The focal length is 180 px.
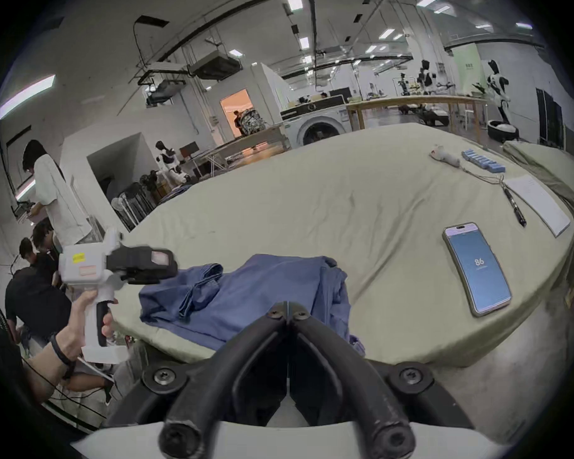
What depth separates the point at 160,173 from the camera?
3.330m

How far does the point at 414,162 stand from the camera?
42.5 cm

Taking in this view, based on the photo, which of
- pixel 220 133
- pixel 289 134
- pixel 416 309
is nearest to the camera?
pixel 416 309

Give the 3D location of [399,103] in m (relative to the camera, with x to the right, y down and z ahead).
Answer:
(1.016, -1.132, 1.129)

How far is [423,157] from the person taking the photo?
43.2 cm

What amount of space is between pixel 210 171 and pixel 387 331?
6.297 m

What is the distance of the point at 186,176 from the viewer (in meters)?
3.637

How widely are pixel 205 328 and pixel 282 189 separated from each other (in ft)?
1.540

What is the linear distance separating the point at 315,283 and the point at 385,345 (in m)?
0.113

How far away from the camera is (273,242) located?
0.373 meters

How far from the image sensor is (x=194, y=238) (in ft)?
1.705

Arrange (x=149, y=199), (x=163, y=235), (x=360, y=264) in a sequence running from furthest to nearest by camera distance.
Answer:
(x=149, y=199) → (x=163, y=235) → (x=360, y=264)

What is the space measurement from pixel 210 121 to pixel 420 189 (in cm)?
695.0

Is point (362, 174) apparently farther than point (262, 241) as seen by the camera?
Yes

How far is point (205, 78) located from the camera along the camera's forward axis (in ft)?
12.915

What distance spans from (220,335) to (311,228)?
0.260 meters

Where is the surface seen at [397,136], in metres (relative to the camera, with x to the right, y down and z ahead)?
(0.537, -0.451, 0.684)

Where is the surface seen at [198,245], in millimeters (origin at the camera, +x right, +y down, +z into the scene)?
(-257, 47, 479)

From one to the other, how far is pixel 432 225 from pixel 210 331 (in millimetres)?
396

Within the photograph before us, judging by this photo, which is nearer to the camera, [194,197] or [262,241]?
[262,241]

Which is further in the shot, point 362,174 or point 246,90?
point 246,90

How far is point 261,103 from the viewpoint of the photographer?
5.234m

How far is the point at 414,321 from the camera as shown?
0.155 meters
